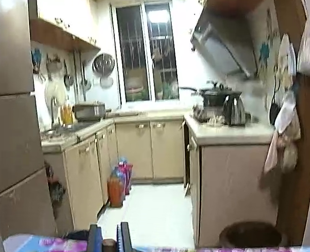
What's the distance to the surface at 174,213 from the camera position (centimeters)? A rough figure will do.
232 centimeters
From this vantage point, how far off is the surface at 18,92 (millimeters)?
1007 millimeters
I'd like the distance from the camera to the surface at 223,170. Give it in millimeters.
1529 millimeters
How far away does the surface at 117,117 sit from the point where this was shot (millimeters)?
3079 millimeters
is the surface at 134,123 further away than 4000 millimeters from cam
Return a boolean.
false
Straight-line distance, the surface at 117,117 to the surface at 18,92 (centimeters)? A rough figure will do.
208 centimeters
